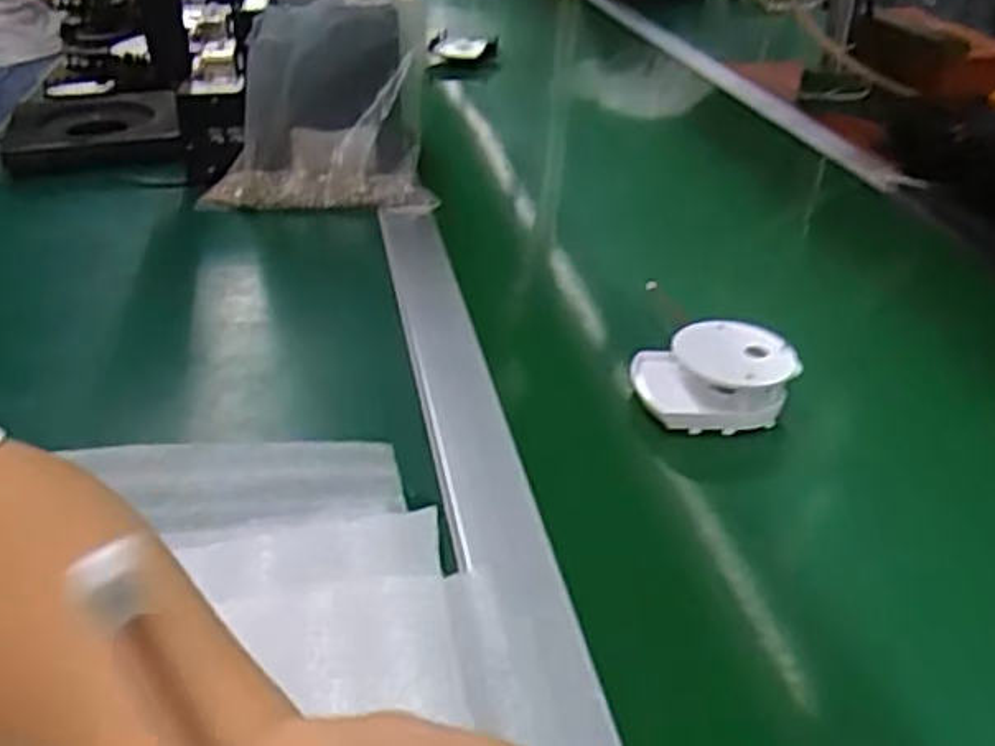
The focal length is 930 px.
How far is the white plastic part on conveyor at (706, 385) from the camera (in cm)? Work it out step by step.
Opposite edges: (628, 371), (802, 371)
Real size ≈ 9.5 cm
Size in pixels = 802 - 628 = 174 px
Distance = focal length × real size / size in pixels = 930 × 9.5 / 174 = 50.8 cm
